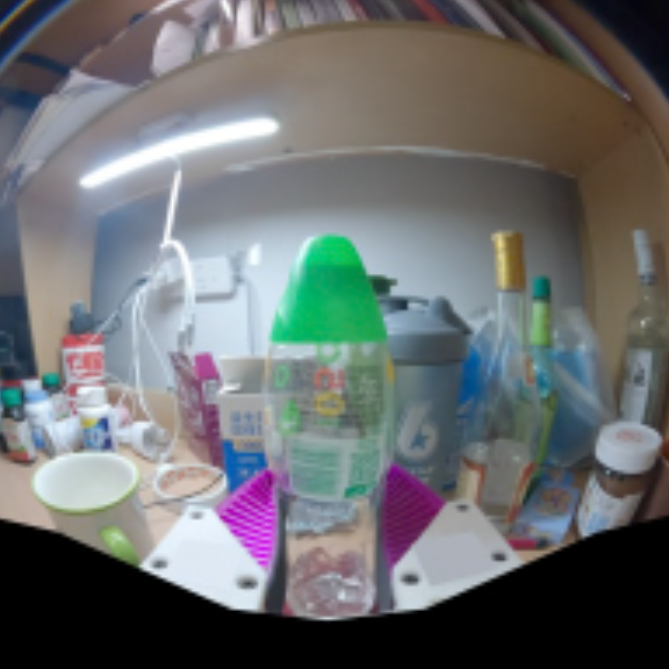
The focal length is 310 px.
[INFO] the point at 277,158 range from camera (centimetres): 40
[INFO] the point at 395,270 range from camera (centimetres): 51
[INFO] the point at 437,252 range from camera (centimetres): 50
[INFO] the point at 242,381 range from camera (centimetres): 31
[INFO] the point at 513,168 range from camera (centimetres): 45
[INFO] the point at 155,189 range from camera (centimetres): 46
